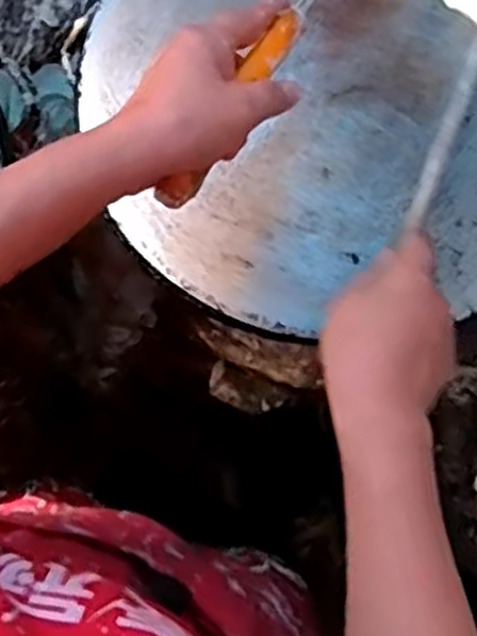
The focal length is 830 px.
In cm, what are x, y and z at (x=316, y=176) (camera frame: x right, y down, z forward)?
(5.4, -9.9, 57.2)

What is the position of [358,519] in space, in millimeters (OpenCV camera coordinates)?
(58, 96, 428)

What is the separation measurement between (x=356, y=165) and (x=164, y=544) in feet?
0.934

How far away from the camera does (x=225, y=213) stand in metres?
0.567

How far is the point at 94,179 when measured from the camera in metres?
0.394

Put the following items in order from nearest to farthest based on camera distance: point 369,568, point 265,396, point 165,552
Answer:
point 369,568, point 165,552, point 265,396

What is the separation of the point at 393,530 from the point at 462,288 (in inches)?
8.12

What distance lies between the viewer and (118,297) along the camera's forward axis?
0.964 metres

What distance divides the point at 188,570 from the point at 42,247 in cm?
24.8

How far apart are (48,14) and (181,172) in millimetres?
526

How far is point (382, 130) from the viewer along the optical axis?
1.881 ft

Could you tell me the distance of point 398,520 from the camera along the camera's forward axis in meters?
0.417

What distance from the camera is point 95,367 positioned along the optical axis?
1022 mm

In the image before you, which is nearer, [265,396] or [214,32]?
[214,32]

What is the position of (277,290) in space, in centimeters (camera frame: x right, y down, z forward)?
(2.6, -2.0, 56.5)

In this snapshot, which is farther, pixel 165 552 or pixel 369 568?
pixel 165 552

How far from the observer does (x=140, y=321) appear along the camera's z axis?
3.247ft

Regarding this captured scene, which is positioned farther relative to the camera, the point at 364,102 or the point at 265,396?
the point at 265,396

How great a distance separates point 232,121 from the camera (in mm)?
423

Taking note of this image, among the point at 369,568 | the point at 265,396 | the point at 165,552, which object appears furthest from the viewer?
the point at 265,396

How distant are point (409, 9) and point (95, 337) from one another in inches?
22.35

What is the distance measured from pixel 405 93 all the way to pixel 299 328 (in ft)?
0.602

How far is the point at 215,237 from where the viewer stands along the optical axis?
0.565 m
